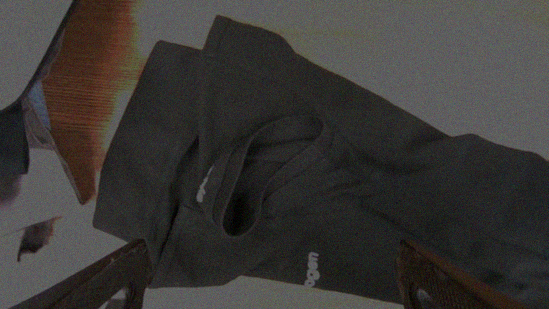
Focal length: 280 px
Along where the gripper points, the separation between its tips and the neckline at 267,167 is 152mm.
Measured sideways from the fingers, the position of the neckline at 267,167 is 7mm left.
